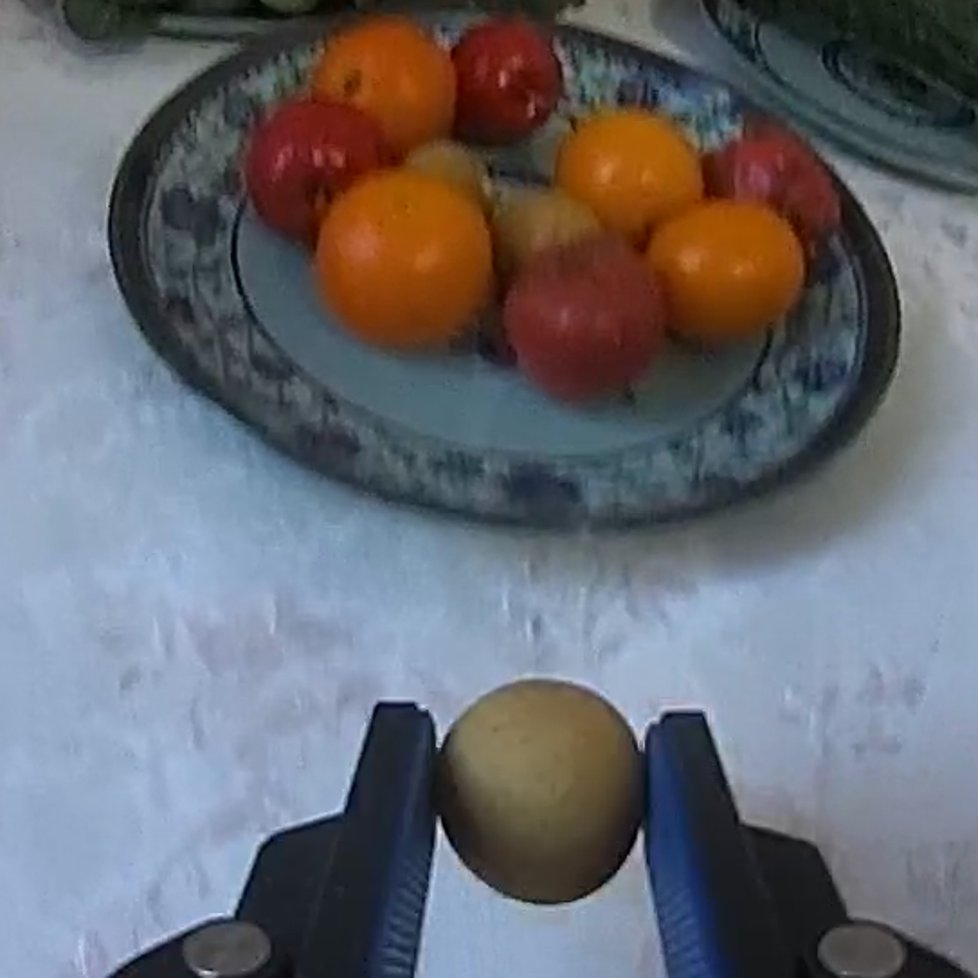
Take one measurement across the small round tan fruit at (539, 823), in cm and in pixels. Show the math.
Physical size ≈ 2.5 cm
Edges: (539, 679), (539, 905)
Size in pixels = 905 − 679 = 226 px
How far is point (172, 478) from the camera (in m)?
0.20
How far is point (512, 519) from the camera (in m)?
0.19
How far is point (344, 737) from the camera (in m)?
0.17
